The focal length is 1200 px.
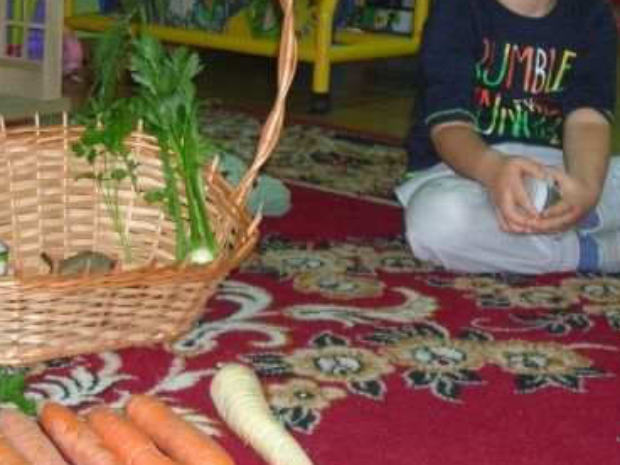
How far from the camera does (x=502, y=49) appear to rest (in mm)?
1593

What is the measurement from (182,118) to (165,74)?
0.05 metres

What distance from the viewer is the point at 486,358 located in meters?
1.21

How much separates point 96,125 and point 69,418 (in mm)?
387

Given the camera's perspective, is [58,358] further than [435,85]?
No

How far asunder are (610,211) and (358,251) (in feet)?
1.14

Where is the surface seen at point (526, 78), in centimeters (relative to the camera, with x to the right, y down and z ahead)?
(29, -21, 160)

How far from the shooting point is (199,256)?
118cm

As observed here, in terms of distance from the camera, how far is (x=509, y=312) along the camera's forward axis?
4.48 feet

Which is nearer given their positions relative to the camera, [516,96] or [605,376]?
[605,376]

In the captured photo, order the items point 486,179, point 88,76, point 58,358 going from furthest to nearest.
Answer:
point 88,76 → point 486,179 → point 58,358

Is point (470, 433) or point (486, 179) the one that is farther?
point (486, 179)

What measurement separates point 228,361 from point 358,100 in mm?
1809

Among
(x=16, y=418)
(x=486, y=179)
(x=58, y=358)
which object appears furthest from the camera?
(x=486, y=179)

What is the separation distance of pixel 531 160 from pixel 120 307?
1.97 ft

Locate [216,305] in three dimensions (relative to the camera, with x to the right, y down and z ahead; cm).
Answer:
(-10, 8, 135)

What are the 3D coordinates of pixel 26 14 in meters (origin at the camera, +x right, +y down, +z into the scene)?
(-0.60, -0.46, 2.56)

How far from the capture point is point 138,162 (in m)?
1.28

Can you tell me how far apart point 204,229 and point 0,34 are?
157 cm

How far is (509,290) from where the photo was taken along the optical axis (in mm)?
1453

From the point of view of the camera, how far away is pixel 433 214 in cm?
149

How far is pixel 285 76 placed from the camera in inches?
46.8

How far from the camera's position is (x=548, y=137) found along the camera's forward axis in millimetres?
1626
